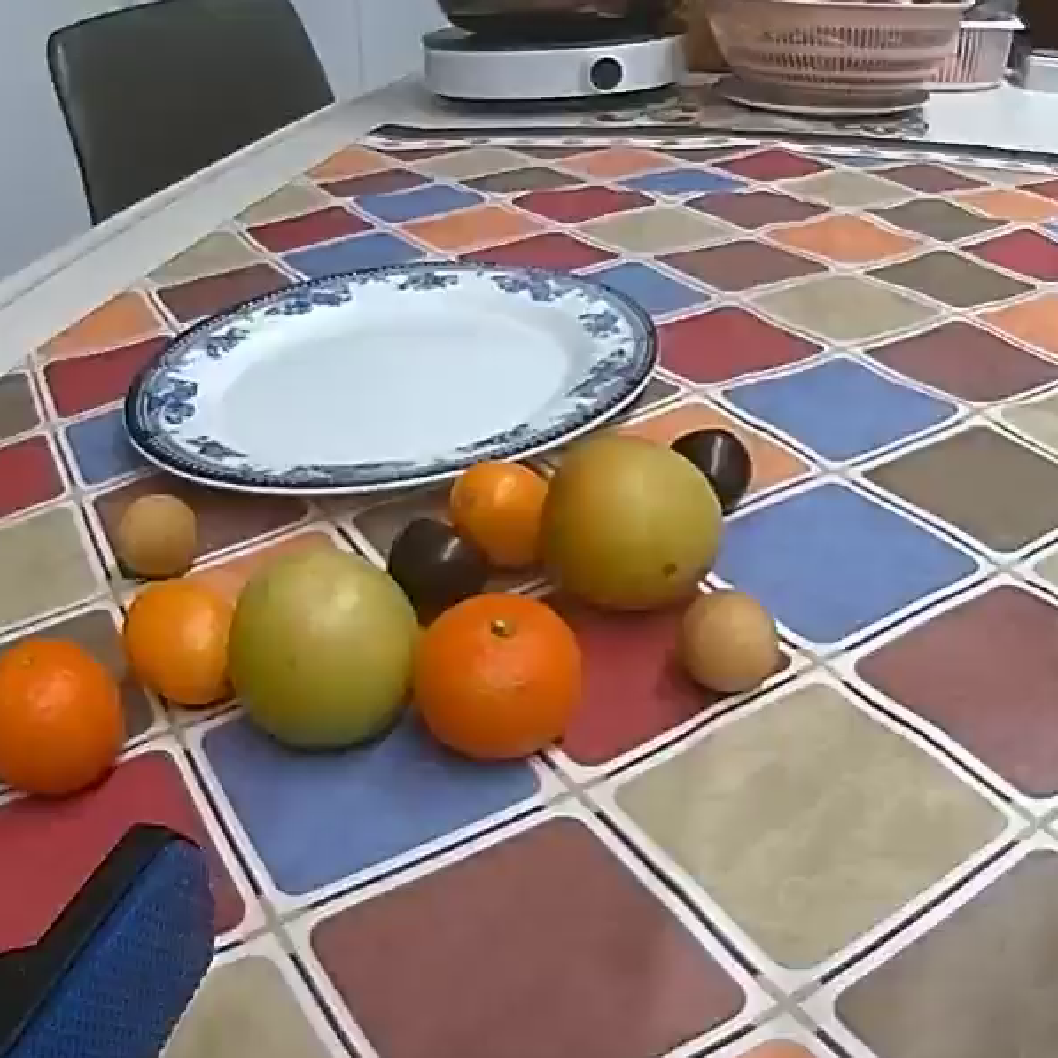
How wide is the orange @ (x=493, y=676) where the fingers would close on it in cm? Roughly is fine. Answer in JSON.
Answer: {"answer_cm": 4}
In terms of distance to the camera, which is greater: the orange @ (x=493, y=676) or the blue-rimmed plate? Answer in JSON.
Answer: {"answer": "blue-rimmed plate"}
Between the orange @ (x=493, y=676) and the blue-rimmed plate @ (x=415, y=371), how far is it in cm? Roughly is fine. Answer in JSON.
Answer: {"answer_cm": 23}
